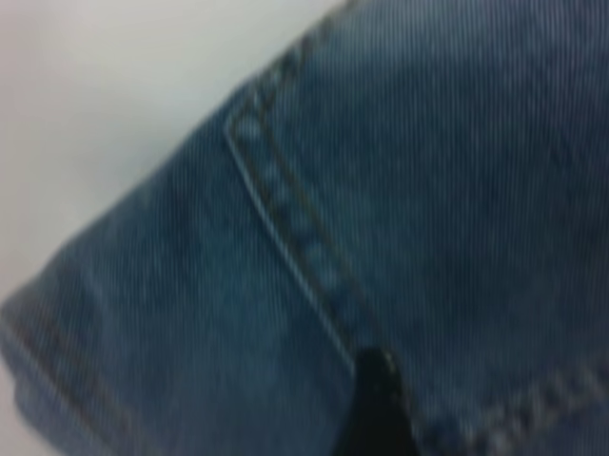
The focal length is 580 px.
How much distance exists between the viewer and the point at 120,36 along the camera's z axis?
0.646 ft

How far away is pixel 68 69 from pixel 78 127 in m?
0.020

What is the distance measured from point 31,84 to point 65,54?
15 millimetres

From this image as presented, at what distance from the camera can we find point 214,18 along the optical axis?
19.6cm

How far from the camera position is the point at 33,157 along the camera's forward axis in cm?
20.2

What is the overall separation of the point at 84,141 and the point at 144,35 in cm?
4.1

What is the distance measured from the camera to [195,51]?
196mm

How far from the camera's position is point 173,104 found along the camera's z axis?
7.80 inches

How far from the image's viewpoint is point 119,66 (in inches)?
7.79

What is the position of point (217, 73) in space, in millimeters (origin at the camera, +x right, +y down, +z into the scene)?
(-28, -55, 197)

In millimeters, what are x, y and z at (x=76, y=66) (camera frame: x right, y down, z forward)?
(-76, -57, 199)

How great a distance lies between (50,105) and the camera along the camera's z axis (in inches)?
7.88

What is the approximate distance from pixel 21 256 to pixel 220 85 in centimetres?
9.2

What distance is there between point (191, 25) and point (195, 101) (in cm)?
2.5

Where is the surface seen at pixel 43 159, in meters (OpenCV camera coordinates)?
(-0.089, -0.026, 0.202)

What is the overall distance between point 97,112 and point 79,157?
17 millimetres

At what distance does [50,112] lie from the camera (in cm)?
20.0

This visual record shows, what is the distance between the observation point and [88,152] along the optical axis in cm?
20.1
